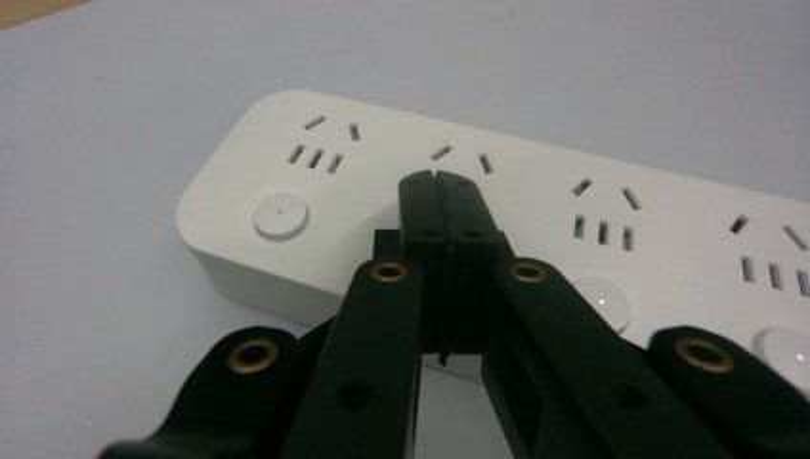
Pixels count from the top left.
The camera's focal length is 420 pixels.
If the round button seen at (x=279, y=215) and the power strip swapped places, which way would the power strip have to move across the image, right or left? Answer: Left
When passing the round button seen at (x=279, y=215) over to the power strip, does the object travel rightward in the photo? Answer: Yes
